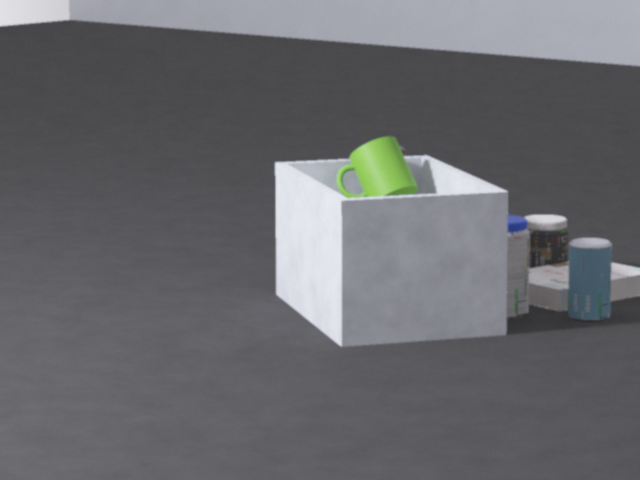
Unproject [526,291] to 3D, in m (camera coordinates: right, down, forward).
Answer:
(0.323, 0.081, 3.345)

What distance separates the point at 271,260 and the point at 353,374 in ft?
2.71

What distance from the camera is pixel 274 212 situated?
428.8cm

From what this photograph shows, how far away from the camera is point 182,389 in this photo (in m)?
2.93

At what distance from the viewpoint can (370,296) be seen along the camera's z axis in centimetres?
316.7

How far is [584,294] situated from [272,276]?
610 mm

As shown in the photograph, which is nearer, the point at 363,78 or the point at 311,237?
the point at 311,237

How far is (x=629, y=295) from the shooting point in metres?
3.49

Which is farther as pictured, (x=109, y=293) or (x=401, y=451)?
(x=109, y=293)

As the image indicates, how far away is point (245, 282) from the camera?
3623 millimetres

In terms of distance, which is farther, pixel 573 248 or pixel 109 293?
pixel 109 293

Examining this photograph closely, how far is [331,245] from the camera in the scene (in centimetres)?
319.1

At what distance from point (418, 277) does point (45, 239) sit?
1064 millimetres

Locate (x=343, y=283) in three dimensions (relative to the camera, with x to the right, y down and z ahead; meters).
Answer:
(0.035, 0.064, 3.151)

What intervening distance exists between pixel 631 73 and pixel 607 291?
348.9 cm

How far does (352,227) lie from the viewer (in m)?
3.14

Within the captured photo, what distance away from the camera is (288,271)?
3.44 metres
